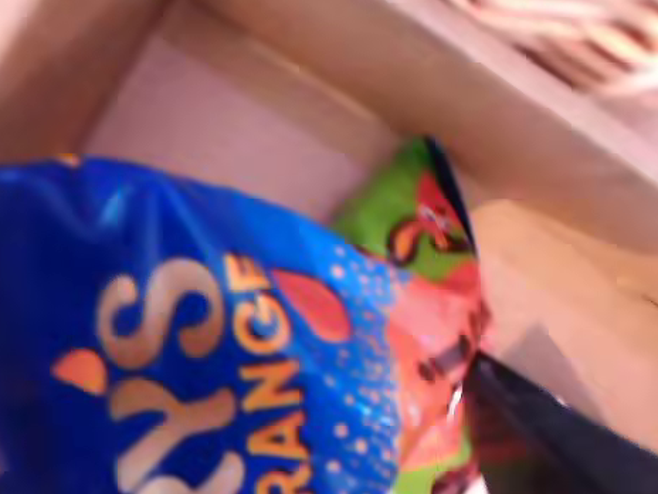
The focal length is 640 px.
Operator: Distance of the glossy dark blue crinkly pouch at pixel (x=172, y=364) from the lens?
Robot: 8.9 centimeters
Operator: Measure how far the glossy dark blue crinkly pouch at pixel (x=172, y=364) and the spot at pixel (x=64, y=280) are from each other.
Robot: 1.8 centimeters
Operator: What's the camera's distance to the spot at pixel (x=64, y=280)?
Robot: 8.4 centimeters
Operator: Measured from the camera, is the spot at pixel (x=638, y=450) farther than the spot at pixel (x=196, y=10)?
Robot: no
